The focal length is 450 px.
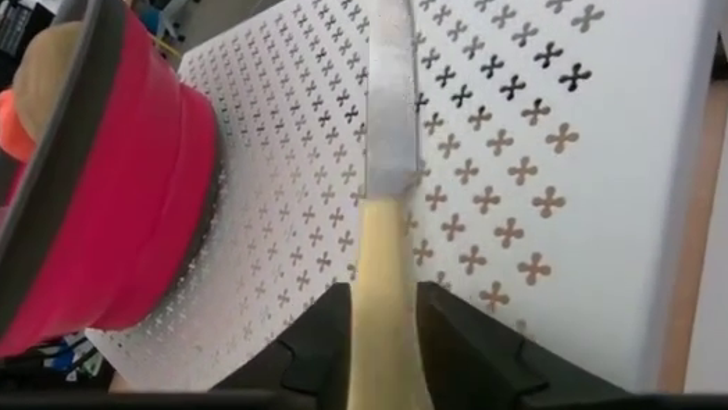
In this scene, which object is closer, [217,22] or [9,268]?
[9,268]

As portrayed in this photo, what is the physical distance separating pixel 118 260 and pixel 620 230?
17.3 centimetres

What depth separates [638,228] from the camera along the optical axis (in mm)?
90

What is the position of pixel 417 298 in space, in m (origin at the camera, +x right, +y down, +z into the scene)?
(0.013, 0.023, 0.109)

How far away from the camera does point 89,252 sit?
0.529 feet

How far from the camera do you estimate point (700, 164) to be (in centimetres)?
20.8

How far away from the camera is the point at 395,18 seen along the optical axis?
16.6 cm

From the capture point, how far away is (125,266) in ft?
0.589

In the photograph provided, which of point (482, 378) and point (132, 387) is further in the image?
point (132, 387)

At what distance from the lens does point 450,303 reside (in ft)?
0.298

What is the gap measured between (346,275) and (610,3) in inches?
3.94

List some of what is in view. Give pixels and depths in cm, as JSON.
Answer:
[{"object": "pale-yellow knife", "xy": [386, 235], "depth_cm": 12.8}]

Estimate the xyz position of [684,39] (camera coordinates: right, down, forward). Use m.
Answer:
(0.066, -0.034, 0.097)

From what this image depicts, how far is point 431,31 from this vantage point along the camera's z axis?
15.3cm

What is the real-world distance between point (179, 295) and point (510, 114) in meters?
0.171

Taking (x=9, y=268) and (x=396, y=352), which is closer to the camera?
(x=396, y=352)

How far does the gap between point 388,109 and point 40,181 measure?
0.374 ft

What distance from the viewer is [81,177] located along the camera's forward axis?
5.82 inches
